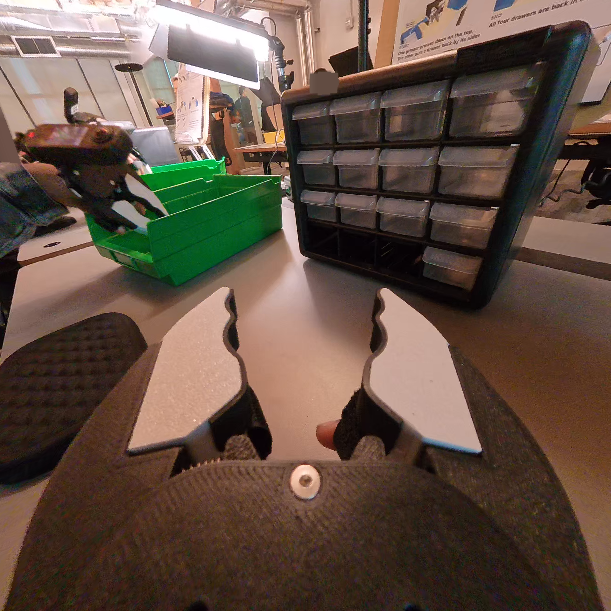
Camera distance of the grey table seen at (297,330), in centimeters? Roughly 28.2 centimeters
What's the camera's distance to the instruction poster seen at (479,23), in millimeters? Roughly 332 millimeters
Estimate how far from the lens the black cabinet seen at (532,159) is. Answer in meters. Roughly 0.186 meters
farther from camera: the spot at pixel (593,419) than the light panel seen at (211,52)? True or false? False
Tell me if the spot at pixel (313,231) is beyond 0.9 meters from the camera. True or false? False
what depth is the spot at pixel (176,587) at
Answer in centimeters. Roughly 3.8 centimeters
